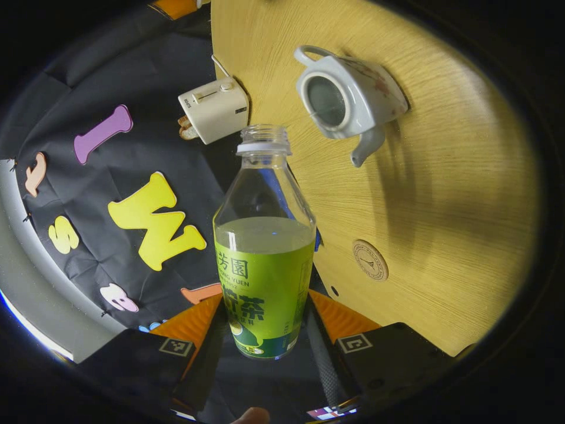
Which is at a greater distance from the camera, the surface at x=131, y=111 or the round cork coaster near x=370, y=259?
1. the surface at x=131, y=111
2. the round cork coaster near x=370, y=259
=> 1
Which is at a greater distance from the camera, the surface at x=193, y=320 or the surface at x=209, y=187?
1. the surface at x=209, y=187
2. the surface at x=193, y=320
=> 1
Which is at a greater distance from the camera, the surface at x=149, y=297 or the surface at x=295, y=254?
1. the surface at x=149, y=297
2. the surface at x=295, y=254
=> 1
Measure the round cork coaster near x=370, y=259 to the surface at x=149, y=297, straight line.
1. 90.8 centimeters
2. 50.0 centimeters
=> 1
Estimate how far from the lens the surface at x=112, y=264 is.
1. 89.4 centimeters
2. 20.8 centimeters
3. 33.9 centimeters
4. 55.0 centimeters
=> 4
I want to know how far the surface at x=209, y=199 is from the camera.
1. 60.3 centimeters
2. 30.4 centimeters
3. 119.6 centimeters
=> 1
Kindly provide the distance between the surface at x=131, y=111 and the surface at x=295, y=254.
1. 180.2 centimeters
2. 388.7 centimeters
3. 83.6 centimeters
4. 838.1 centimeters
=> 3
